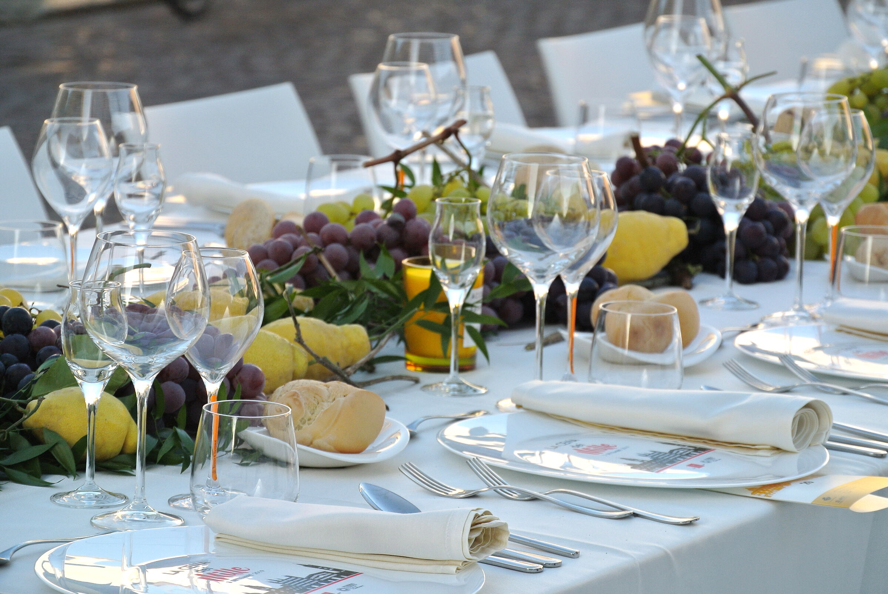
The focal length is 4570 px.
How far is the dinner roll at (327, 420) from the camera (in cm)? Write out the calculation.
Endpoints: (269, 400), (385, 410)
Physical size ≈ 9.5 cm
Apparent size = sqrt((385 - 269)^2 + (410 - 400)^2) = 116 px
Depth = focal length * physical size / apparent size = 4570 * 9.5 / 116 = 374.3 cm
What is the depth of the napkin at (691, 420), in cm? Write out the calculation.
Endpoints: (512, 392), (830, 428)
Physical size ≈ 26.9 cm
Apparent size = sqrt((830 - 512)^2 + (428 - 392)^2) = 320 px
Depth = focal length * physical size / apparent size = 4570 * 26.9 / 320 = 384.2 cm
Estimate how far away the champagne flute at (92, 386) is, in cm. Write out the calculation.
Endpoints: (89, 281), (88, 507)
Physical size ≈ 17.6 cm
Apparent size = sqrt((89 - 88)^2 + (507 - 281)^2) = 226 px
Depth = focal length * physical size / apparent size = 4570 * 17.6 / 226 = 355.9 cm
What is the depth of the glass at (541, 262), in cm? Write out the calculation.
Endpoints: (541, 153), (541, 379)
Physical size ≈ 20.0 cm
Apparent size = 379 - 153 = 226 px
Depth = focal length * physical size / apparent size = 4570 * 20.0 / 226 = 404.4 cm
